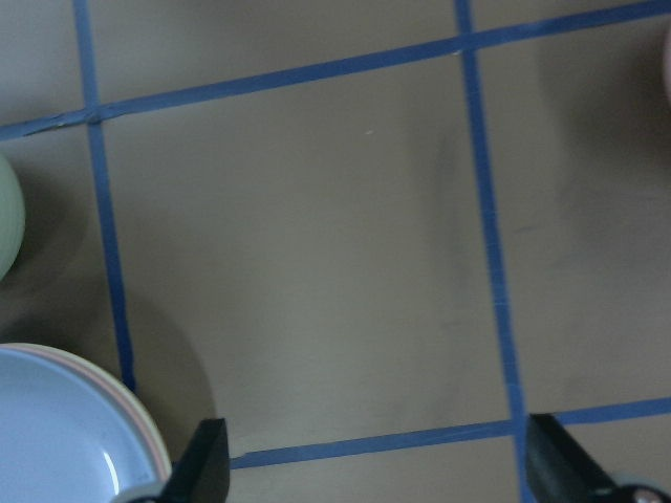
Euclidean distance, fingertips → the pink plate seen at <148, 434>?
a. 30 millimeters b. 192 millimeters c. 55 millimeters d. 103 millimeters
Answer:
b
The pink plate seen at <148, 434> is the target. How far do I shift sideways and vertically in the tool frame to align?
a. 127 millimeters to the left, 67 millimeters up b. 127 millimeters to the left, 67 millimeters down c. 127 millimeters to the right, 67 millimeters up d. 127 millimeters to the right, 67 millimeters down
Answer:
b
